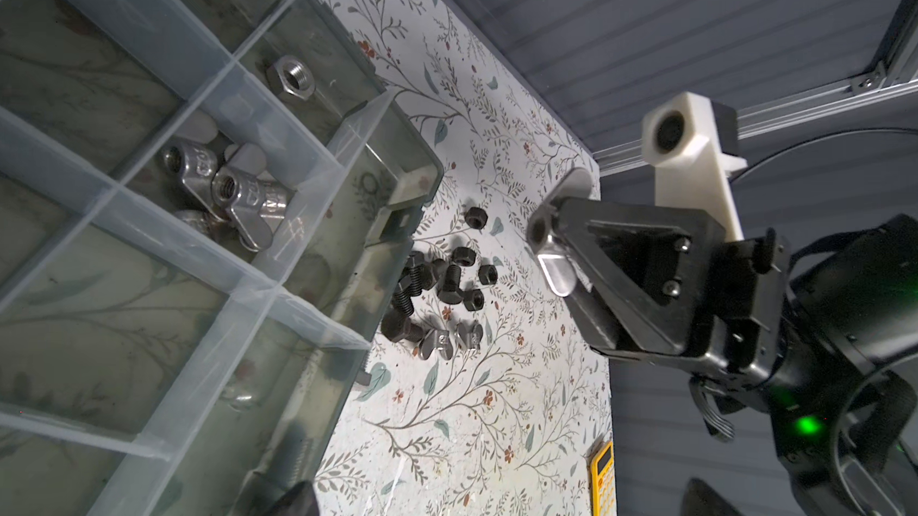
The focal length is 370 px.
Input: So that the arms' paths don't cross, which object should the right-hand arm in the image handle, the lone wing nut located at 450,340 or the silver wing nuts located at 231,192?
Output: the lone wing nut
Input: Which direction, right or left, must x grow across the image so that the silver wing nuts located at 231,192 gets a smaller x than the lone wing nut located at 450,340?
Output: right
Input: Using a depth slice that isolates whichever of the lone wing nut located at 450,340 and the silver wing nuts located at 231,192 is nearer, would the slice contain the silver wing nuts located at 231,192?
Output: yes
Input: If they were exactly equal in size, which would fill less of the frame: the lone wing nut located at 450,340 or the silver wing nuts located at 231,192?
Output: the lone wing nut
